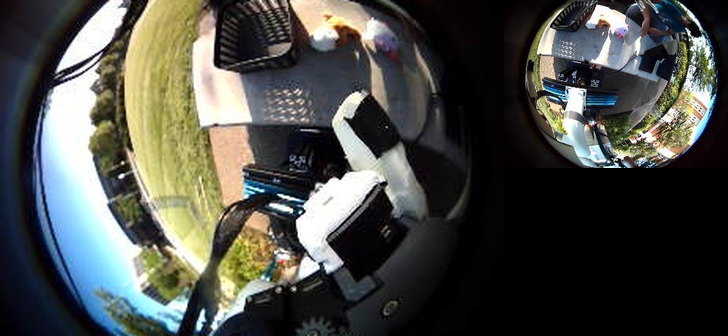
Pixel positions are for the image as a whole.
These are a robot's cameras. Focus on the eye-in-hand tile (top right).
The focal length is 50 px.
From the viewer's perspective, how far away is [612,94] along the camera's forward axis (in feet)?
1.21

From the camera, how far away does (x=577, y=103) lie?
0.20m

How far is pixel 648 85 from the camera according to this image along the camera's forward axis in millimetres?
1885

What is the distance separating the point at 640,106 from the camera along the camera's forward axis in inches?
88.97

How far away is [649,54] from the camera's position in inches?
24.27

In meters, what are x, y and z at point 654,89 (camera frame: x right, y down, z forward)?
(1.662, 0.628, 2.286)

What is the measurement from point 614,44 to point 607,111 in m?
1.74

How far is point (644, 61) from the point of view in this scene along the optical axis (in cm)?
63.4

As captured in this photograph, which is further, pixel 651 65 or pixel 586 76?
pixel 651 65

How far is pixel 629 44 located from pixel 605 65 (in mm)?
319

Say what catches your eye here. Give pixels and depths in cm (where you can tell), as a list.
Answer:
- orange-and-white toy (598,24)
- pink toy (621,30): 32.4 cm

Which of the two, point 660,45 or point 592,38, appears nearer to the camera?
point 592,38

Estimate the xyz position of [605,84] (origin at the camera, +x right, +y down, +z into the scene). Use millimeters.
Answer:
(-333, 171, 1120)

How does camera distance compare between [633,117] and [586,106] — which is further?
[633,117]

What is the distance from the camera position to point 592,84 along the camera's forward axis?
326 millimetres

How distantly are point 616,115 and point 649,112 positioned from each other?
3506 millimetres

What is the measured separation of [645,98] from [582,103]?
2.51m

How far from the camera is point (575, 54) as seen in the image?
12.29 inches
